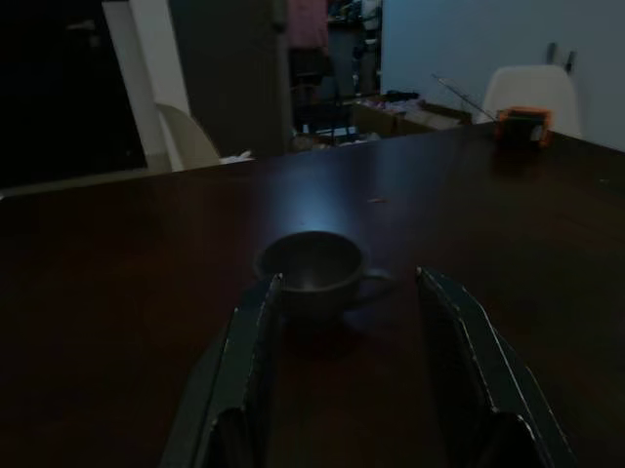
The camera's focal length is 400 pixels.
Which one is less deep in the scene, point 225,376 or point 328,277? Point 225,376.
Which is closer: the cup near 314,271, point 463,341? Point 463,341.
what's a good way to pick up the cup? grip it by the rim or handle
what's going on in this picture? a gripper is reaching toward a cup on a dark table in a dimly lit room, with white chairs and some clutter in the background.
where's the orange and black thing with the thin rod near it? it's on the dark table, in front of a white chair.
